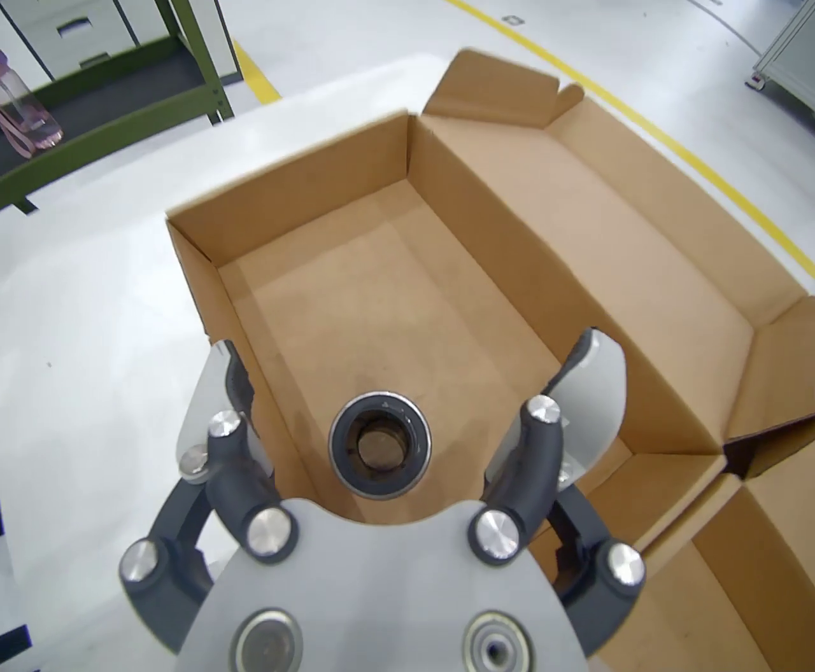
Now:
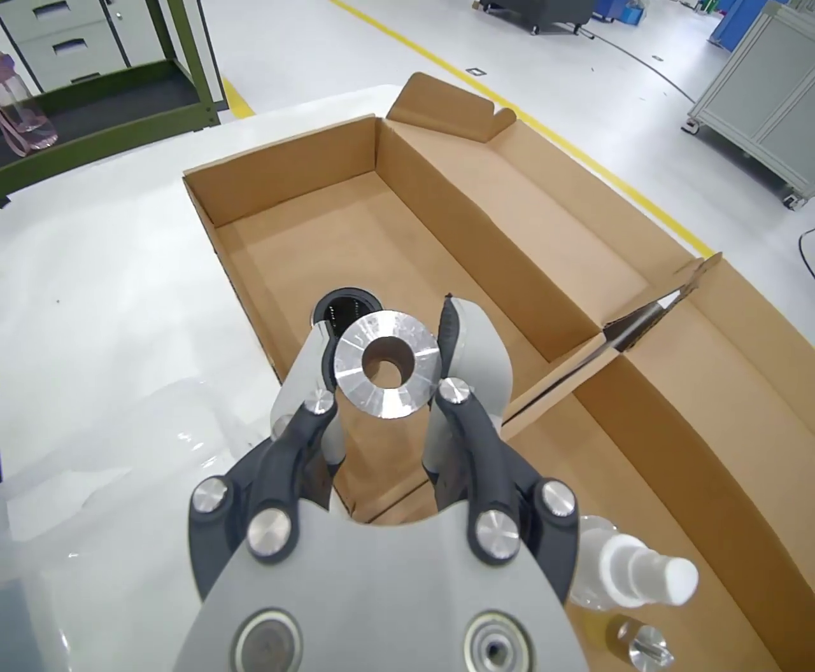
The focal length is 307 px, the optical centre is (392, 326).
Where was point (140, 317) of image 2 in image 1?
[137, 386]
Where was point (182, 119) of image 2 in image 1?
[188, 105]
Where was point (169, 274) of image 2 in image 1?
[167, 329]
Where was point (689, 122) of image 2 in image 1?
[754, 77]
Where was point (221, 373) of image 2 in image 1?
hidden
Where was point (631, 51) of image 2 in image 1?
out of view
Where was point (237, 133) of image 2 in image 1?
[243, 138]
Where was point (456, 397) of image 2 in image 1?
moved
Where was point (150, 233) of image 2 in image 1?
[145, 274]
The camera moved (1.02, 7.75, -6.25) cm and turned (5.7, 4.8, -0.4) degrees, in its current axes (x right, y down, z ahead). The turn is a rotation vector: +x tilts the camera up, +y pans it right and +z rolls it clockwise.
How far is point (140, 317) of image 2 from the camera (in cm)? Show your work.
In image 1: (137, 386)
Lens distortion: small
Without the rotation = (137, 386) rotated by (-5.7, -4.8, 0.4) degrees = (82, 423)
Shift in y = 423 − 317 = 106 px
Pixels from centre = 423 − 326 = 97 px
Depth = (focal length × move down − pixels from centre × move ahead) ÷ shift = (307 × 7.75 − 97 × (-6.25)) ÷ 106 = (2379.25 − (-606.25)) ÷ 106 = 2985.5 ÷ 106 = 28.2 cm
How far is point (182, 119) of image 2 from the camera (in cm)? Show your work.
In image 1: (188, 105)
Lens distortion: too large to triangulate
Depth ≈ 71.6 cm
